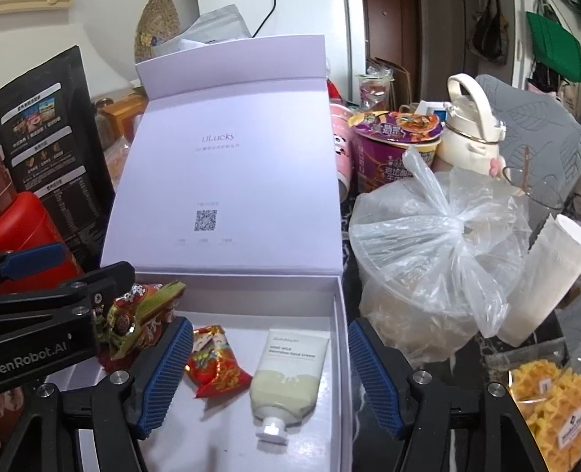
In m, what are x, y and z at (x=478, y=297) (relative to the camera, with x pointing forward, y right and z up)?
(0.139, 0.117, -0.036)

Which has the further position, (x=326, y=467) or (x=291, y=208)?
(x=291, y=208)

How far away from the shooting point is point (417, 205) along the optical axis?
0.195m

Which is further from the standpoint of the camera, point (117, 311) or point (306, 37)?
point (306, 37)

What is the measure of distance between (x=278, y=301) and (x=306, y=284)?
0.107ft

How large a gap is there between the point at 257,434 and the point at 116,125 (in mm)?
484

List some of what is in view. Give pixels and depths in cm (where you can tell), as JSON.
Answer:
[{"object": "noodle cup", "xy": [389, 147], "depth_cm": 30.7}, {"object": "waffle packet", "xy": [546, 412]}, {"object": "knotted clear bag", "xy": [443, 254]}, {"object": "hand cream tube", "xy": [290, 371], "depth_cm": 18.9}, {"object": "red packet", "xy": [216, 364], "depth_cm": 17.8}]

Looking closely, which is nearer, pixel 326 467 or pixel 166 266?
pixel 326 467

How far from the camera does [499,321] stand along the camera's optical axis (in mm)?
107

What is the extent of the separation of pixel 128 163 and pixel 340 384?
0.295 meters

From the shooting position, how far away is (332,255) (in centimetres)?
21.2

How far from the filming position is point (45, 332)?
2.57 inches

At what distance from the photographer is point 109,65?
0.383 m

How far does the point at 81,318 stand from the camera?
0.257 feet

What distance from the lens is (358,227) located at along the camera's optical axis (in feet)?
0.659

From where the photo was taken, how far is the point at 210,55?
10.15 inches

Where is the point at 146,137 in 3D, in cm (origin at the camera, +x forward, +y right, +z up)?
(27.2, -16.3, 11.5)
